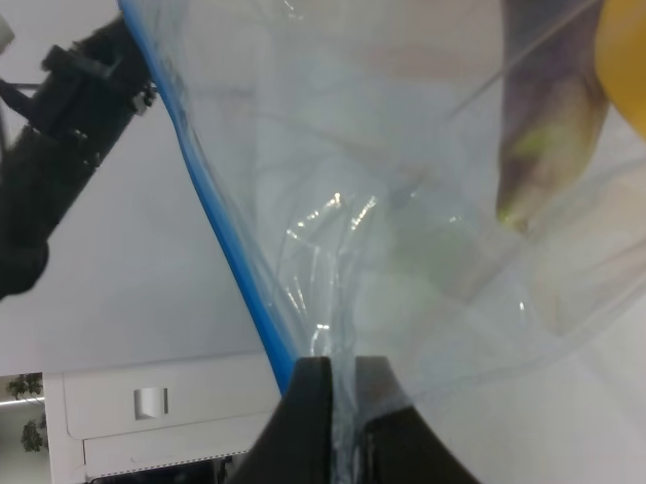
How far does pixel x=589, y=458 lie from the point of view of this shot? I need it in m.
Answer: Looks like 0.268 metres.
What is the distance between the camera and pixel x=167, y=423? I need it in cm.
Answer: It's about 139.1 centimetres away.
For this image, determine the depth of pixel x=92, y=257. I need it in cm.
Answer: 70.2 centimetres, roughly.
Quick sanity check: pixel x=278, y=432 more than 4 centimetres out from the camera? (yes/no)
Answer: Yes
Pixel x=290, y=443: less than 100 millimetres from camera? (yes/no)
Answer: Yes
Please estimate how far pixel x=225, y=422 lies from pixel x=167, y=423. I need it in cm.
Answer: Best guess: 12.8 centimetres.
